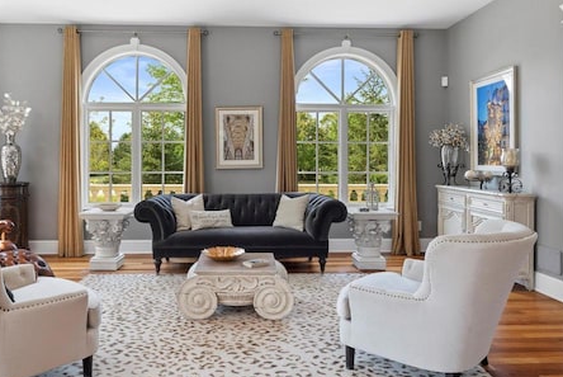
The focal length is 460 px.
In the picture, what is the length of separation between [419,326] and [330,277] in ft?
8.84

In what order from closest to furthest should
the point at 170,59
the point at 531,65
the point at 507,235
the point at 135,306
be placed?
the point at 507,235 → the point at 135,306 → the point at 531,65 → the point at 170,59

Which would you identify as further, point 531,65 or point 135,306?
point 531,65

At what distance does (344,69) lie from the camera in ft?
22.5

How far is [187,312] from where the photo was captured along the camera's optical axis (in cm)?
375

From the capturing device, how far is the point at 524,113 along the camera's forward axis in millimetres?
5235

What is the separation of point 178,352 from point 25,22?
17.6ft

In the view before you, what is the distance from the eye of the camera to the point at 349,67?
6.89 m

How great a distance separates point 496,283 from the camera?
2548 millimetres

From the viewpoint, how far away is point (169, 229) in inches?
210

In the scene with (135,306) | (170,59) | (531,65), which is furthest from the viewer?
(170,59)

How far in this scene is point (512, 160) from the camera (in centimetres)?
503

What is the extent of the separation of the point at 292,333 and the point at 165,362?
3.31ft

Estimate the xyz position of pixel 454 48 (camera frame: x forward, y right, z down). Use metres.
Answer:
(6.70, 2.45, -1.99)

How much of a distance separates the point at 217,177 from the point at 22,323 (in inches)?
172

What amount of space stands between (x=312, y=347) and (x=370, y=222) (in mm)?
2785

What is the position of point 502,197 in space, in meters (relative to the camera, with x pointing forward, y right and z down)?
(4.89, 2.24, 0.08)

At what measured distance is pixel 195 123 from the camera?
20.9 feet

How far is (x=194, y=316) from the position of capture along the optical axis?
148 inches

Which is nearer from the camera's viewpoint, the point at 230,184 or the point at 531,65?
the point at 531,65

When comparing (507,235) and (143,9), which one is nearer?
(507,235)

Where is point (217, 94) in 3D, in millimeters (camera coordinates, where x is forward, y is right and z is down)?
(6521, -927, -1353)

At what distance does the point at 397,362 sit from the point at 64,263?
4.55 m
